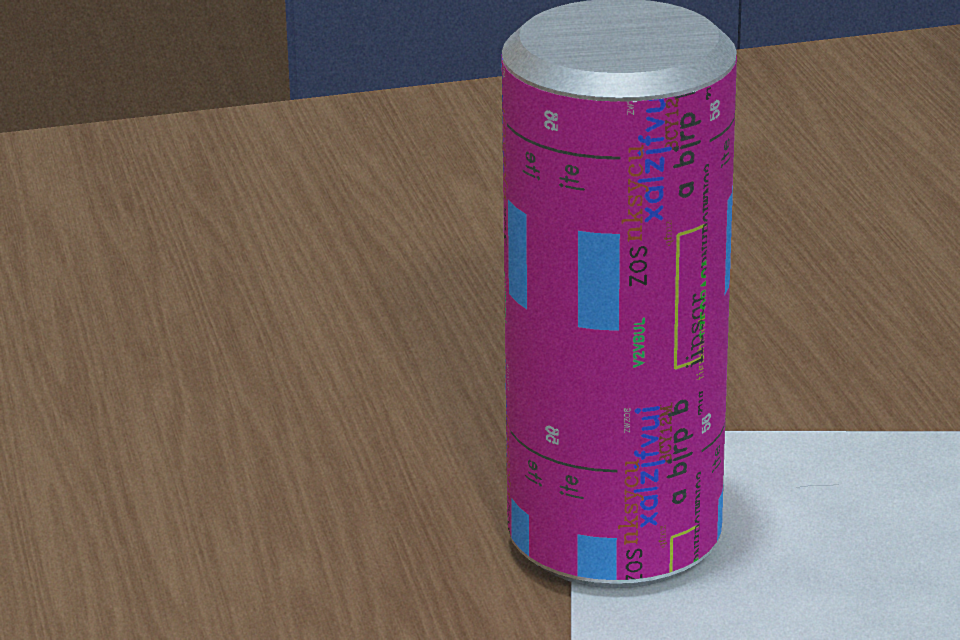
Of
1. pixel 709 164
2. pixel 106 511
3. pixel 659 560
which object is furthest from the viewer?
pixel 106 511

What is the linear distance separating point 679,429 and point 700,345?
21 millimetres

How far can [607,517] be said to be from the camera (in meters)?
0.635

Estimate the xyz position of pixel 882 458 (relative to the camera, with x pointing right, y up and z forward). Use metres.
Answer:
(0.105, -0.036, 0.701)

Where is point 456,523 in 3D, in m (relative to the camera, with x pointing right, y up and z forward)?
(-0.006, -0.051, 0.680)

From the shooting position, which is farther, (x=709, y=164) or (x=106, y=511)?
(x=106, y=511)

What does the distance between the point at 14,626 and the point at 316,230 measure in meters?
0.223

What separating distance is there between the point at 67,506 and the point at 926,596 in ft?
0.716

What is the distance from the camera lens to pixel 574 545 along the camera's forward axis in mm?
641

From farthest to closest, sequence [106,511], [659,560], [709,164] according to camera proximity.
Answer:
1. [106,511]
2. [659,560]
3. [709,164]

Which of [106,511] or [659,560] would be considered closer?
[659,560]

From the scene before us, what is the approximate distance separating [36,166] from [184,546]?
0.241 meters

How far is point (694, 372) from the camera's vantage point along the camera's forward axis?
62.4 cm

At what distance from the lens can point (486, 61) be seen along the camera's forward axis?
2.044 metres

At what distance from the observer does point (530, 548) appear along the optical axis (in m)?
0.651

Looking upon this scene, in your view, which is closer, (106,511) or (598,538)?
(598,538)

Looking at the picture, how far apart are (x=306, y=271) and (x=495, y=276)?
0.186 feet

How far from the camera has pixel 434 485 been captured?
0.696m

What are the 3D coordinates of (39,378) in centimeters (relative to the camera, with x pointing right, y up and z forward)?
(-12.3, -1.6, 75.0)

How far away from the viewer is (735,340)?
764mm

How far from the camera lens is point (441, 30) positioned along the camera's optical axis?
79.97 inches

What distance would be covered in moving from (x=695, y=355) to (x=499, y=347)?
147mm

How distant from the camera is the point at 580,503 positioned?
2.084ft
